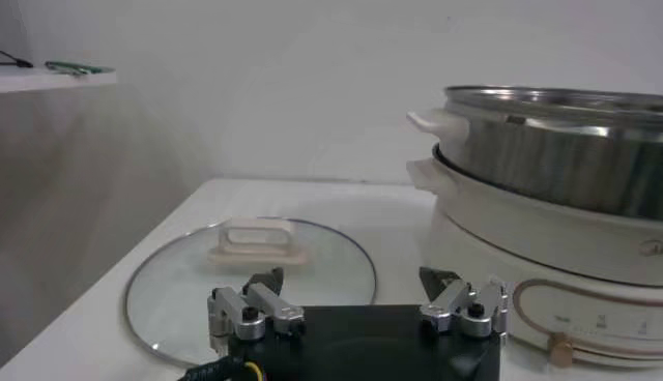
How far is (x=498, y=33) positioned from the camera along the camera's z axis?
0.612 meters

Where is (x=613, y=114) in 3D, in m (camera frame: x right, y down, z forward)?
(0.187, -0.053, 0.225)

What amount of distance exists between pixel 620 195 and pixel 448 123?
0.456ft

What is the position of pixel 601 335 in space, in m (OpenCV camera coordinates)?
(0.214, 0.114, 0.270)

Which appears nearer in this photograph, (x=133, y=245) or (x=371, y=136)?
(x=371, y=136)

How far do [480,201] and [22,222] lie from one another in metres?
0.987

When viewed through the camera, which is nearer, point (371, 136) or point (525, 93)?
point (525, 93)

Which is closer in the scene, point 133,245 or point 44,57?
point 44,57

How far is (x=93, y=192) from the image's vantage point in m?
0.753

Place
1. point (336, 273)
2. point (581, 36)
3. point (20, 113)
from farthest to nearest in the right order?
1. point (20, 113)
2. point (581, 36)
3. point (336, 273)

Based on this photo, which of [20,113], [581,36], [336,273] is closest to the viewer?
[336,273]

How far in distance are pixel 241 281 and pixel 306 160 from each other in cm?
36.5

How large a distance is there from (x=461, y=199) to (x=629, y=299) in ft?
0.472

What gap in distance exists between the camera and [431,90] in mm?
654

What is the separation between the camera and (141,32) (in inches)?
24.72

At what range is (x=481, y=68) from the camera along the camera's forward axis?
0.636m

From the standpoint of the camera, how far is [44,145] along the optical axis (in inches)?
28.16

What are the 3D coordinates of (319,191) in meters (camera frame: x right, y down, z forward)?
(-0.030, -0.005, 0.673)

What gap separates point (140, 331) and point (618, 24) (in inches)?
33.89

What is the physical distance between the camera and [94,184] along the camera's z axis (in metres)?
0.746

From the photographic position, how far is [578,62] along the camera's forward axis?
62.7 cm

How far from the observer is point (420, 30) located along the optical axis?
61.4cm

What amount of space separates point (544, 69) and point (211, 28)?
2.051 feet
